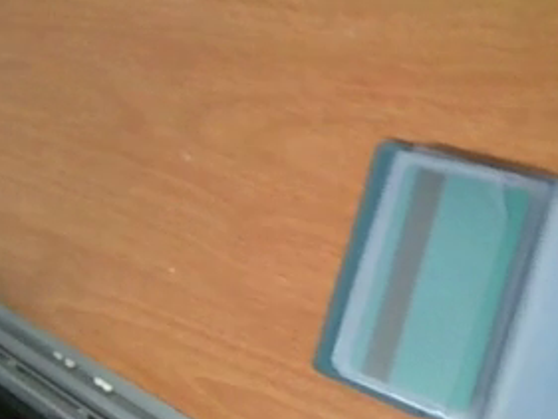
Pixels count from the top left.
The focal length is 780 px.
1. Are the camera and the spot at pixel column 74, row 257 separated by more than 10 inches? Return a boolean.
true
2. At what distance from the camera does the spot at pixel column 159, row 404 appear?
0.405 meters
